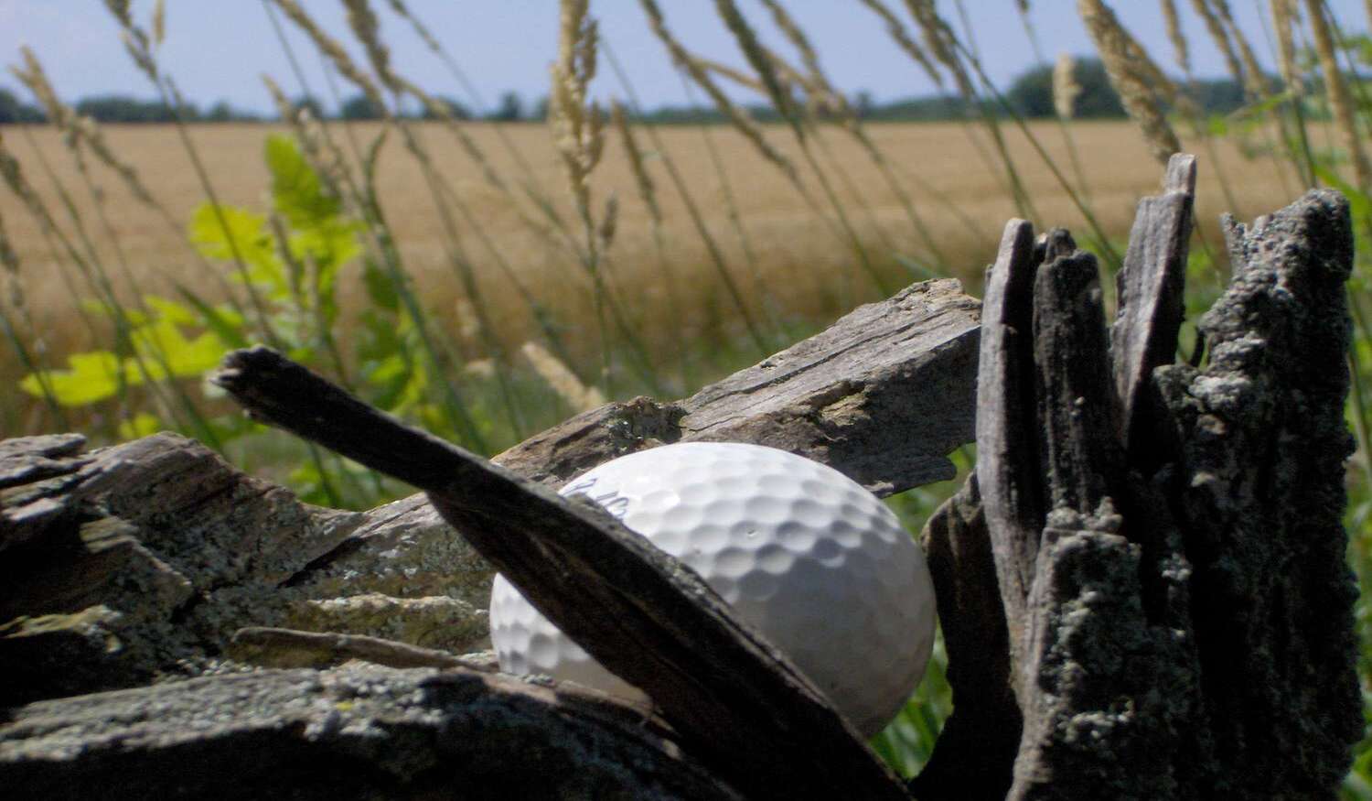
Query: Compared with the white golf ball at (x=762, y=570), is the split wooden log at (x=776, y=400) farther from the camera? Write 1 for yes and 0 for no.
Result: 1
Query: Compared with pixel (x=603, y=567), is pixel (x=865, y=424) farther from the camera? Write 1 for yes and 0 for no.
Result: 1
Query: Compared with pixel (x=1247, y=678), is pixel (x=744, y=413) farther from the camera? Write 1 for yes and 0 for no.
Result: 1
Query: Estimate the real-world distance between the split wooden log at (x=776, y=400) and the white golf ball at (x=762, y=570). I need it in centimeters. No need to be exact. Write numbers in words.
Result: Four centimetres.
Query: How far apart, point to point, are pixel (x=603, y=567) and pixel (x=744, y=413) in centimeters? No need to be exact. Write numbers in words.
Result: Six centimetres.
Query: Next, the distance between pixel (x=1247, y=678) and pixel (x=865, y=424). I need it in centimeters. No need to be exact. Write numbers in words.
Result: Six centimetres.
